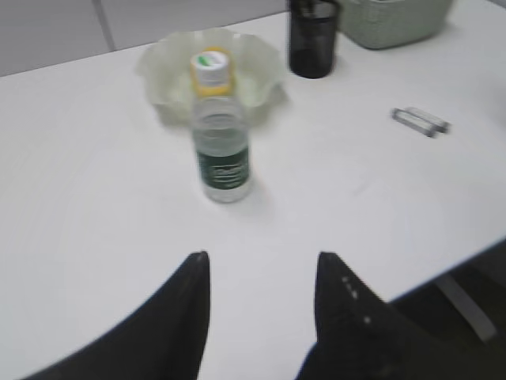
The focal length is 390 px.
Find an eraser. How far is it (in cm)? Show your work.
Pixel: (421, 120)
Opposite edges: (395, 108), (445, 133)
Span in pixels = √((445 − 395)² + (133 − 108)²) = 56 px
Physical span ≈ 7.5 cm
Depth = focal length × physical span ÷ span in pixels = 390 × 7.5 ÷ 56 = 52.2 cm
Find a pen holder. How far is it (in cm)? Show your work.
Pixel: (314, 47)
Opposite edges: (288, 39), (336, 39)
Span in pixels = 336 − 288 = 48 px
Physical span ≈ 7.2 cm
Depth = focal length × physical span ÷ span in pixels = 390 × 7.2 ÷ 48 = 58.5 cm
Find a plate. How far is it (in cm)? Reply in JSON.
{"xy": [170, 71], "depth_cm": 59.3}
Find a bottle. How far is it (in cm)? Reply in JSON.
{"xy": [223, 142], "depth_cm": 37.9}
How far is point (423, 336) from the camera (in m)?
0.07
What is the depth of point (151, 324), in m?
0.08
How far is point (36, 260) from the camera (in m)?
0.39
